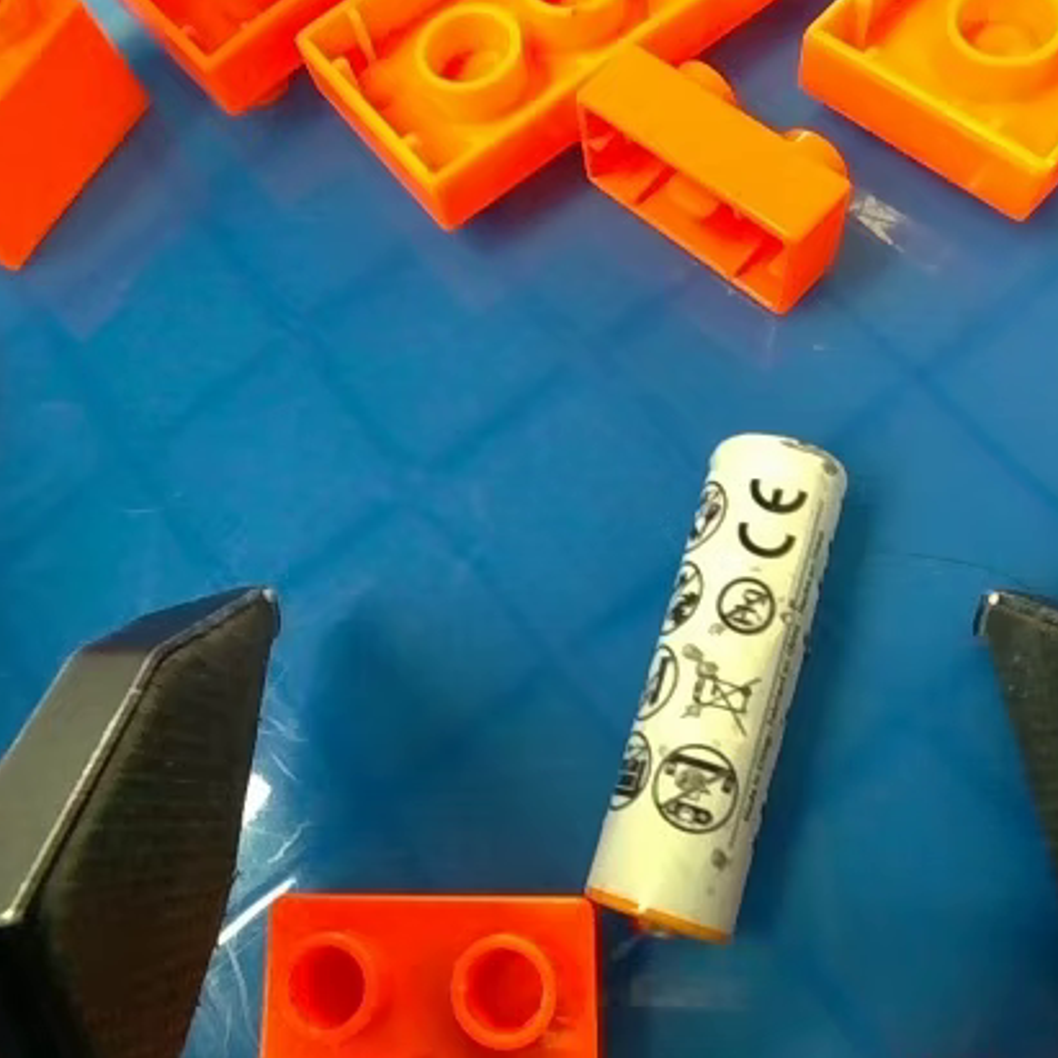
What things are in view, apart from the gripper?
A battery and several orange and red toy bricks on a blue surface
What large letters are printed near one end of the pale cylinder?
CE
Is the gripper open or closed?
Open
How far should the jaws open to grab the battery near (719, 686)?
~0.6 in
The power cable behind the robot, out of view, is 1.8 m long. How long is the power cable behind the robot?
The power cable is 1.8 m long.
